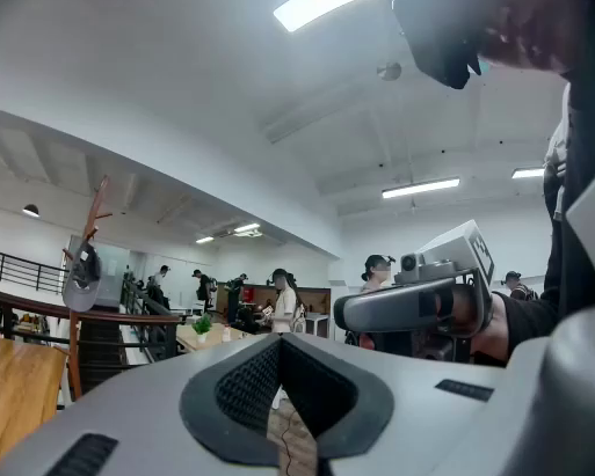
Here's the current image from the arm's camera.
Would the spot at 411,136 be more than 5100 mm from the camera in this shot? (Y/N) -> N.
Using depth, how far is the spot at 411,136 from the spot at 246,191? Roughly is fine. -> The straight-line distance between the spot at 411,136 and the spot at 246,191 is 256 cm.
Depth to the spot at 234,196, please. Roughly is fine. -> The distance from the camera to the spot at 234,196 is 184 cm.
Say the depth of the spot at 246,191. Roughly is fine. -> From the viewpoint of this photo, the spot at 246,191 is 200 cm away.
